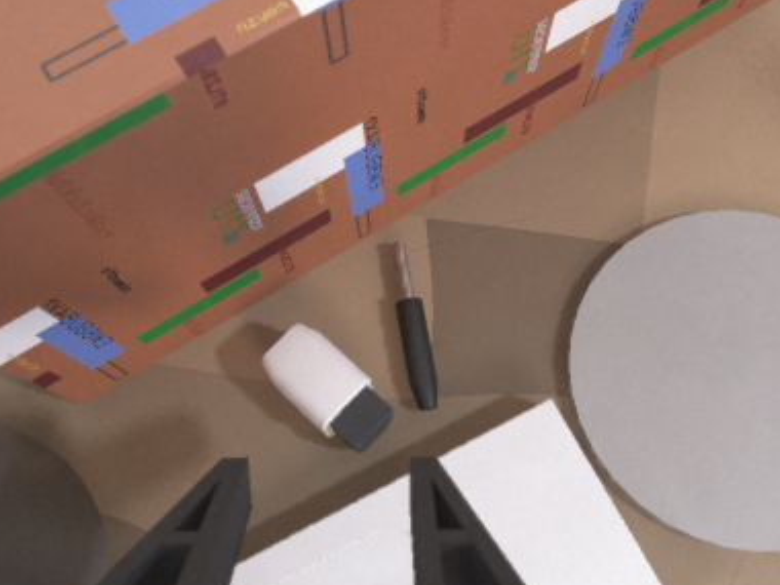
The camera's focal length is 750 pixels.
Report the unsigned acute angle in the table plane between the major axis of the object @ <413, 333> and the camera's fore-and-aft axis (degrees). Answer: Approx. 5°.
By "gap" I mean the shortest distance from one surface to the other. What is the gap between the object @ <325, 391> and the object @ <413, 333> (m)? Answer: Approx. 0.008 meters.
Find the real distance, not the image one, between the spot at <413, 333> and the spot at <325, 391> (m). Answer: Approx. 0.031 meters.
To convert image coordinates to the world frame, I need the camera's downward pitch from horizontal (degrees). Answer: Approx. 70°.
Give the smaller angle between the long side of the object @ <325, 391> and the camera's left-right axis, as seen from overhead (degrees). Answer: Approx. 43°.
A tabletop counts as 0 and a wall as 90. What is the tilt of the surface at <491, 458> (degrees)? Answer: Approx. 0°.
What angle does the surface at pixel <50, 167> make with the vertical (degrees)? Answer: Approx. 1°.
